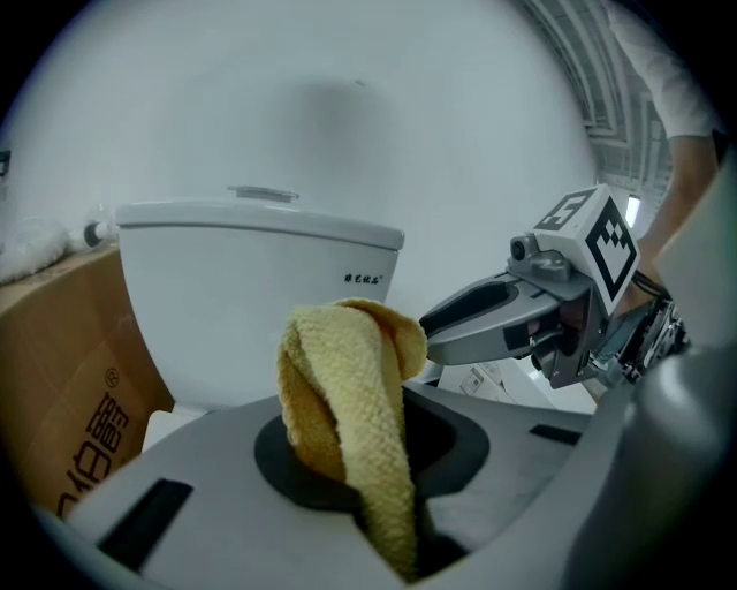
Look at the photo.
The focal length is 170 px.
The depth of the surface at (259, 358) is 20.2 centimeters.
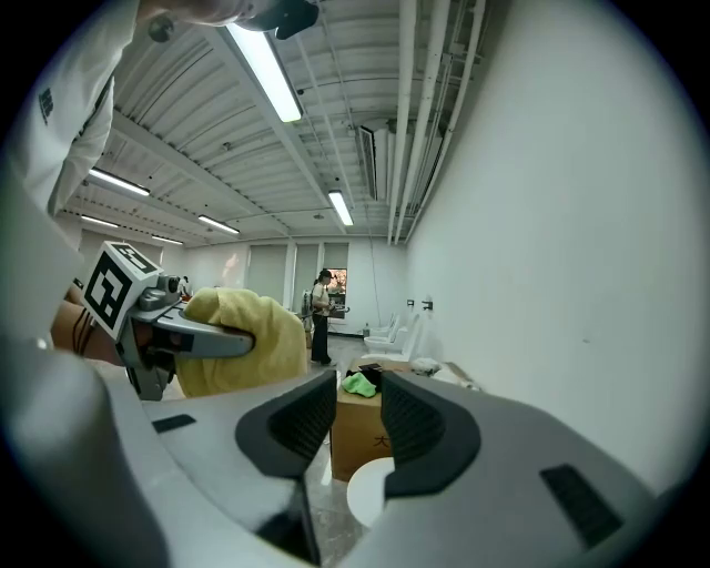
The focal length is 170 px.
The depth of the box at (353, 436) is 68.0 centimeters.
